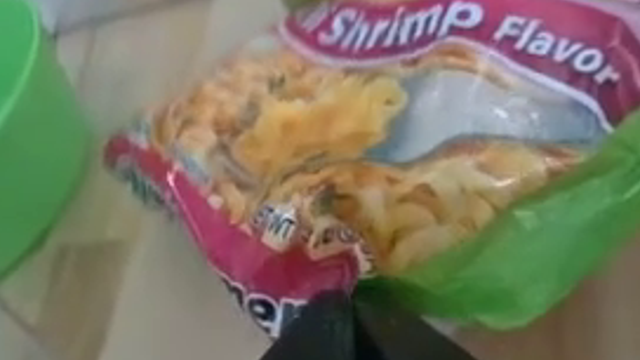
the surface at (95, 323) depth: 0.222 m
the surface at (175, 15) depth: 0.308 m
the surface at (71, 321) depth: 0.226 m
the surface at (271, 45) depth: 0.173 m
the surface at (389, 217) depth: 0.125 m
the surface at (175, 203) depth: 0.154 m
